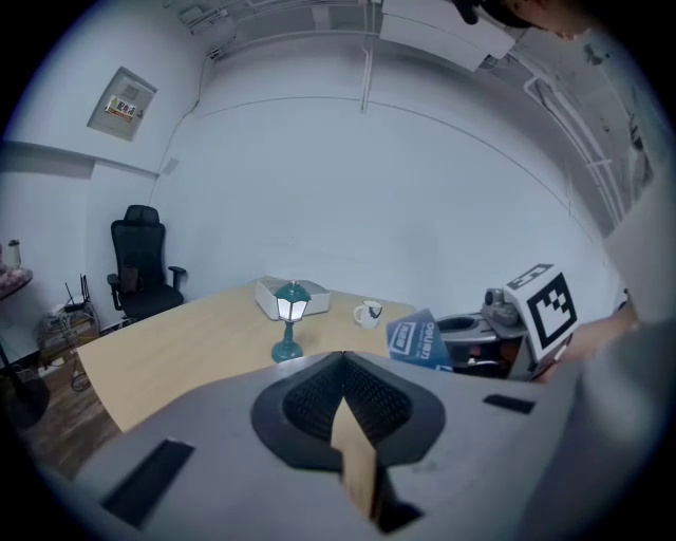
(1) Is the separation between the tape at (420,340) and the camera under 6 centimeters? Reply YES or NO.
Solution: NO
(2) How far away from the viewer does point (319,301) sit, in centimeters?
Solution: 62.2 centimeters
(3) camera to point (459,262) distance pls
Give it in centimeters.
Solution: 93.8 centimeters
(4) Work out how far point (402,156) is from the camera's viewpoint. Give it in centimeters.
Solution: 88.4 centimeters
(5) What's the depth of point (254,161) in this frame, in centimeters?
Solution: 93.9 centimeters
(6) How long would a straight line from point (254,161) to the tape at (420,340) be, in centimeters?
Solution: 136.4 centimeters
